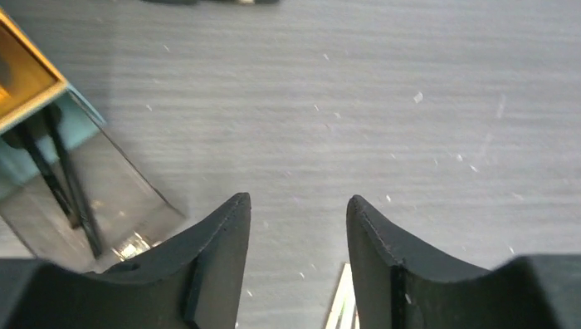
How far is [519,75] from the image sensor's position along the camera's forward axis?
381mm

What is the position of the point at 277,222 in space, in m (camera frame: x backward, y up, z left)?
(-0.307, -0.049, 0.011)

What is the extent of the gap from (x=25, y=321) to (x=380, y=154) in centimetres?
32.2

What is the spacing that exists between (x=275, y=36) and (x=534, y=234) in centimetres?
31.7

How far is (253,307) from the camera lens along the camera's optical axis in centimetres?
28.6

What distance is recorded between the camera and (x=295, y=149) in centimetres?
32.8

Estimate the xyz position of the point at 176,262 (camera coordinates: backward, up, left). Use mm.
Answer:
(-79, -21, 25)

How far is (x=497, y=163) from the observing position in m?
0.348

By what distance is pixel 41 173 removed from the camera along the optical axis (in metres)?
0.290

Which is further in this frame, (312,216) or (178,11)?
(178,11)

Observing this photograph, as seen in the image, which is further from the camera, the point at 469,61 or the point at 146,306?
the point at 469,61

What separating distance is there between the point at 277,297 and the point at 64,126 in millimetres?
225

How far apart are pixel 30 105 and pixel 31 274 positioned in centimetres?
24.8

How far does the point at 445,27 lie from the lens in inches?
15.25

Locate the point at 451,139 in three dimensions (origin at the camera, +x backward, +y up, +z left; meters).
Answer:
(-0.349, 0.024, -0.160)

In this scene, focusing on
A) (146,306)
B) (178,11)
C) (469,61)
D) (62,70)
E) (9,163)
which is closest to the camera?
(146,306)

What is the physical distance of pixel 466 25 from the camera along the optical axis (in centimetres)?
39.2

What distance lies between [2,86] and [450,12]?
16.28 inches

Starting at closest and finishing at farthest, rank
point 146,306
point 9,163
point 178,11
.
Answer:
1. point 146,306
2. point 9,163
3. point 178,11

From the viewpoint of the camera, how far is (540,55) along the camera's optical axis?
0.393m

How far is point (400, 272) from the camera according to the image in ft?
0.229

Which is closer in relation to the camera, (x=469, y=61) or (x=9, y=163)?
(x=9, y=163)

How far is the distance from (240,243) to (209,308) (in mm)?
39
